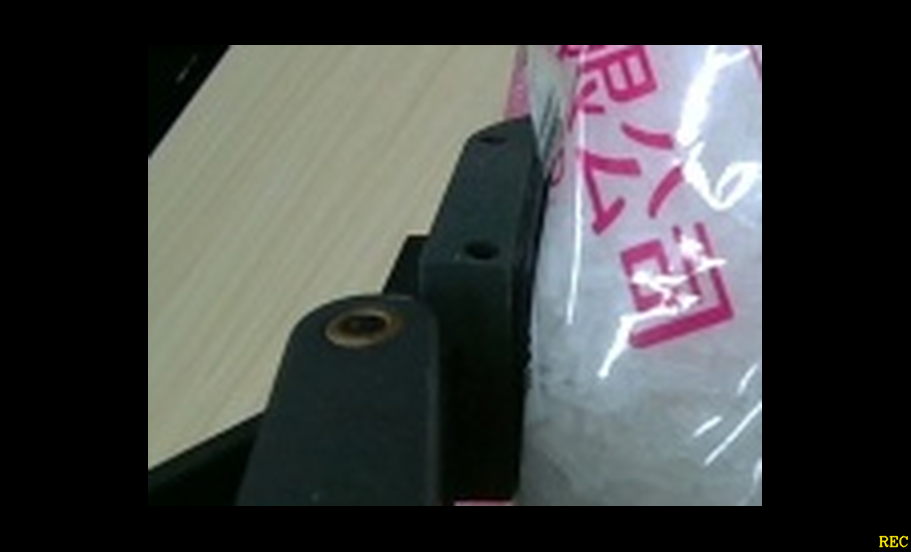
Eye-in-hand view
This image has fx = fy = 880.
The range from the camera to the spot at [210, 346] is 13.5 in.
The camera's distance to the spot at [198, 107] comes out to 17.9 in.
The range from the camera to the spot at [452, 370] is 2.6 in.
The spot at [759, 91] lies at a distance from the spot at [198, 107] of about 17.0 in.
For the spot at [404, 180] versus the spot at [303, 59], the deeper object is the spot at [303, 59].
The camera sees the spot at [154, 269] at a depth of 16.0 in.
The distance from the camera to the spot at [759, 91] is 2.1 in.
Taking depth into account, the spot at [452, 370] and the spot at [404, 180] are 9.3 in apart.
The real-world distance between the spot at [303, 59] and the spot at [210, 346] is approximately 5.2 in.
